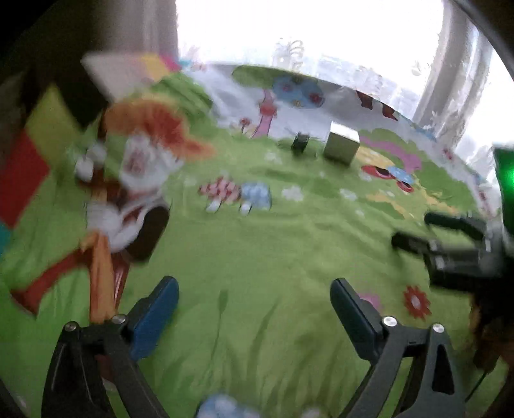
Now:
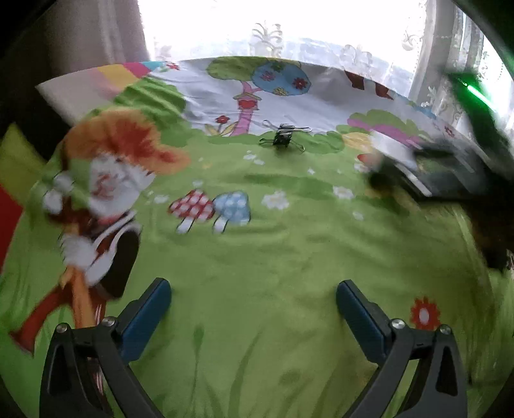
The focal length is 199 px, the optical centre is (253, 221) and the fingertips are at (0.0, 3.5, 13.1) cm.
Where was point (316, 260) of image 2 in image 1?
[325, 243]
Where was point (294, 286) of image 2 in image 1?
[306, 262]
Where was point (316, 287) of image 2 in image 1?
[325, 265]
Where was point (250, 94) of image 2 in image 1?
[270, 102]
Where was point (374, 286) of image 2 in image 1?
[372, 269]
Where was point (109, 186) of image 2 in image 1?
[141, 164]
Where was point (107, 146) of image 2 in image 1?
[143, 127]
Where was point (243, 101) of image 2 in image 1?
[263, 107]
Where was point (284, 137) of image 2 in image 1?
[300, 144]
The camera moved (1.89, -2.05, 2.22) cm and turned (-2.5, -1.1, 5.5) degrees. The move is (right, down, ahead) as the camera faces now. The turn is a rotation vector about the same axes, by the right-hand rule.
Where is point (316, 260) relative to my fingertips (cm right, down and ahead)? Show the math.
In image 1: (325, 243)
Lens distortion: small
With the camera's turn undone = (325, 243) rotated by (2.5, 1.1, -5.5) degrees = (330, 227)
Disparity in y = 227 - 260 = -33 px
Pixels from centre = 227 - 221 = 6 px
Depth = (focal length · move down - pixels from centre · move ahead) / disparity = (199 · (-2.05) - 6 · 2.22) / (-33) = (-407.95 - 13.32) / (-33) = -421.27 / (-33) = 12.8 cm
Right of the camera ≈ 4.3 cm
Down from the camera ≈ 2.6 cm
Offset = (right, down, depth) - fingertips = (4.3, 2.6, 12.8) - (0.0, 3.5, 13.1) = (4.3, -0.9, -0.3) cm
Between the fingers? maybe
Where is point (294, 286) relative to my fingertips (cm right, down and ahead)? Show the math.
In image 1: (306, 262)
Lens distortion: small
With the camera's turn undone = (306, 262) rotated by (2.5, 1.1, -5.5) degrees = (313, 248)
Disparity in y = 248 - 286 = -38 px
Pixels from centre = 248 - 221 = 27 px
Depth = (focal length · move down - pixels from centre · move ahead) / disparity = (199 · (-2.05) - 27 · 2.22) / (-38) = (-407.95 - 59.94) / (-38) = -467.89 / (-38) = 12.3 cm
Right of the camera ≈ 2.7 cm
Down from the camera ≈ 4.2 cm
Offset = (right, down, depth) - fingertips = (2.7, 4.2, 12.3) - (0.0, 3.5, 13.1) = (2.7, 0.7, -0.8) cm
Between the fingers? maybe
